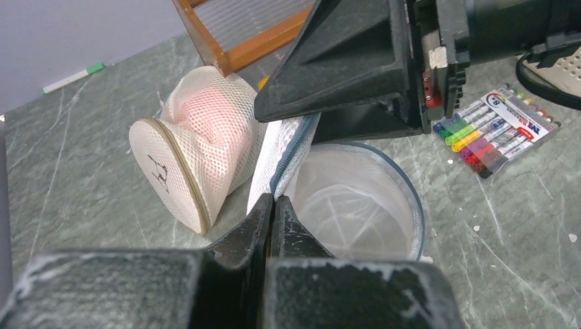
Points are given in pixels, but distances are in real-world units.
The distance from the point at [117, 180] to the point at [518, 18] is 50.8 cm.
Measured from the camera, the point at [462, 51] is 12.1 cm away.
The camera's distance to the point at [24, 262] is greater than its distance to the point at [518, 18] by 30.0 cm.
